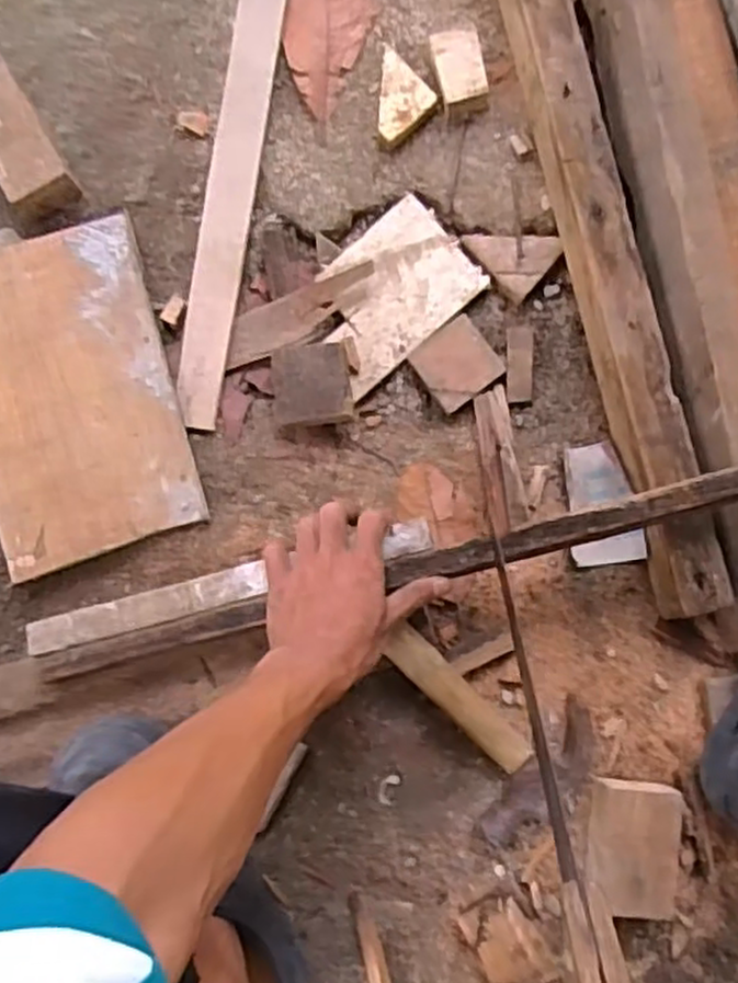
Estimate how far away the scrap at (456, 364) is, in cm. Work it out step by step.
Endpoints: (424, 388), (486, 341)
Physical span ≈ 6.5 cm
Apparent span = √((486 - 424)² + (388 - 341)²) = 78 px
Focal length ≈ 820 px
Depth = focal length × physical span / apparent span = 820 × 6.5 / 78 = 68.3 cm
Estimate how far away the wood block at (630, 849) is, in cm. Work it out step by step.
Endpoints: (635, 781), (635, 920)
Physical span ≈ 10.8 cm
Apparent span = 920 - 781 = 139 px
Depth = focal length × physical span / apparent span = 820 × 10.8 / 139 = 63.7 cm
